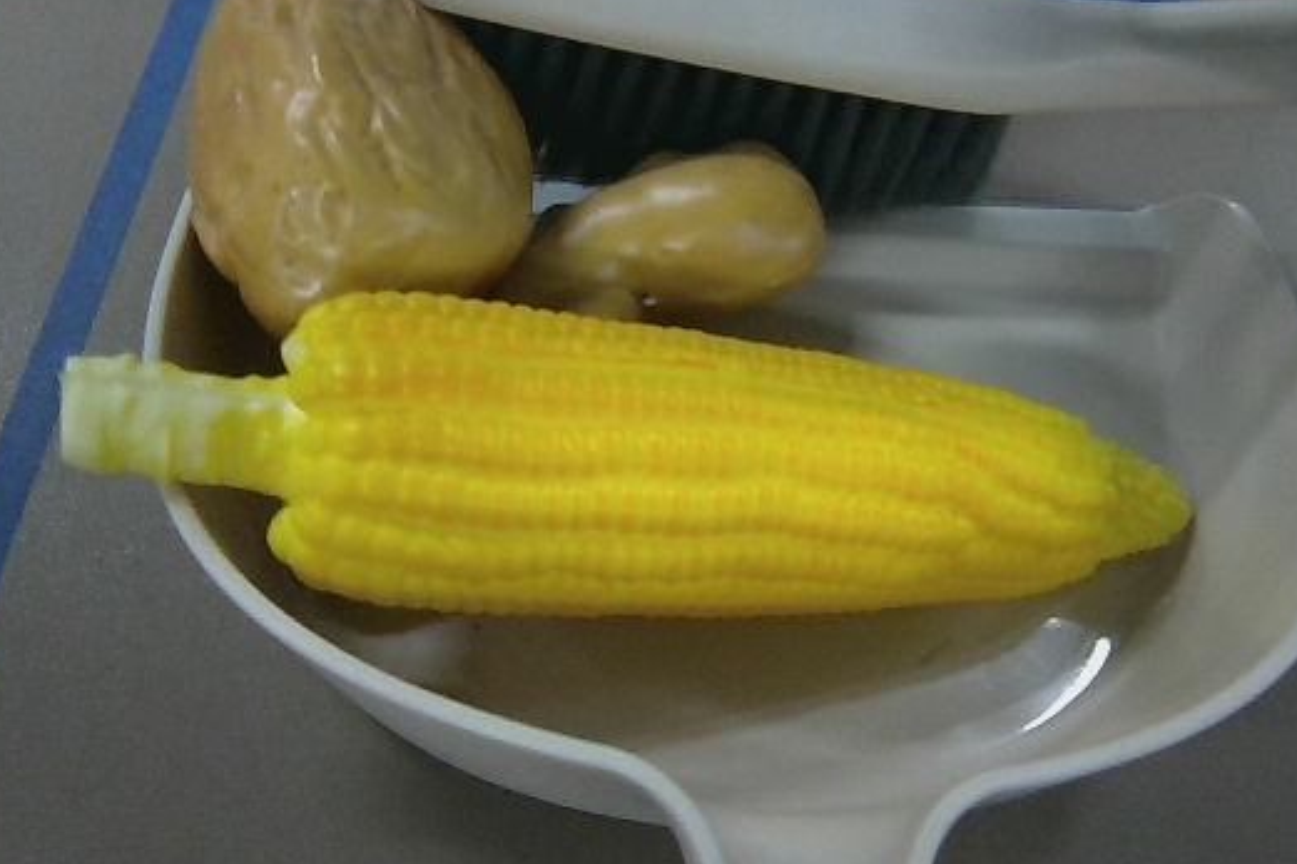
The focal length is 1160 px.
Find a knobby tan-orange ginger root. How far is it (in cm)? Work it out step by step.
Location: (673, 232)
Edge pixels: (650, 162), (666, 308)
Size in the image = sqrt((666 - 650)**2 + (308 - 162)**2) = 147 px
Physical size ~ 3.0 cm
Depth = focal length * physical size / size in the image = 1160 * 3.0 / 147 = 23.7 cm
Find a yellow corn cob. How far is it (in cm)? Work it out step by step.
Location: (673, 461)
Edge pixels: (612, 615), (638, 325)
Size in the image = sqrt((638 - 612)**2 + (615 - 325)**2) = 291 px
Physical size ~ 4.9 cm
Depth = focal length * physical size / size in the image = 1160 * 4.9 / 291 = 19.5 cm
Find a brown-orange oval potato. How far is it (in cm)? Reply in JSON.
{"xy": [349, 140], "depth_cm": 18.5}
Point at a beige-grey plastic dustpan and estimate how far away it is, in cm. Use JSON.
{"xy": [1121, 561], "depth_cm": 24.9}
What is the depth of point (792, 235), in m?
0.228
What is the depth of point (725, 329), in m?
0.256
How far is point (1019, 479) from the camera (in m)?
0.218
